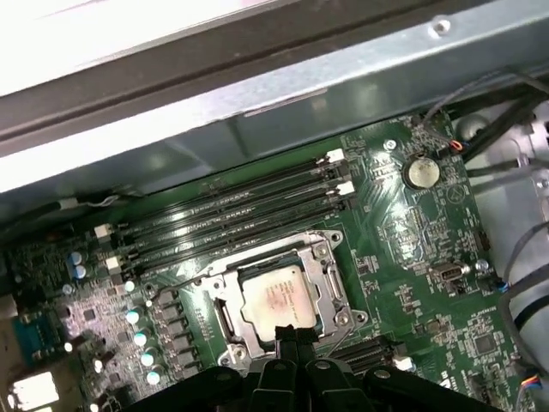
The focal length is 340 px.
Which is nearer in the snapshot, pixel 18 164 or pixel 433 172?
pixel 18 164

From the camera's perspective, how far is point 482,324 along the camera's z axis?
225 millimetres

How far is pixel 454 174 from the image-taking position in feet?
0.73

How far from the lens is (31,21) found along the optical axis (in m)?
0.23

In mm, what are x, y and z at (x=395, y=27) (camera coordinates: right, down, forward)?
(26, -39, 72)

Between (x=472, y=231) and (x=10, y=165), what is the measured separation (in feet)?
0.80

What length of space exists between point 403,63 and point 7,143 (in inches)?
3.40

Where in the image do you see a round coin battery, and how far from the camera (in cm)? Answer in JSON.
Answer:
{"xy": [420, 172], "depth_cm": 21.6}

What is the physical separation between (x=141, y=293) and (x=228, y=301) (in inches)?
2.30

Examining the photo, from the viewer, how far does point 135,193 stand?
20.4 centimetres

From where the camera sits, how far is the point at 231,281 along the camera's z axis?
214 mm

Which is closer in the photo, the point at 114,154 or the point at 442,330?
the point at 114,154

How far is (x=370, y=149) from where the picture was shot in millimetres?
221

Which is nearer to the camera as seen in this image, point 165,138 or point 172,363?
point 165,138

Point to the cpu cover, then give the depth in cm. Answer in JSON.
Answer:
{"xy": [324, 276], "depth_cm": 21.6}

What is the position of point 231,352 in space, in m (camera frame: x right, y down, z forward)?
(-0.028, 0.091, 0.218)

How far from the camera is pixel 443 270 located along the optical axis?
211mm

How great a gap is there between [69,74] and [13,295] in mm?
185

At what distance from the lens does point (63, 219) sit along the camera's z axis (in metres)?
0.21
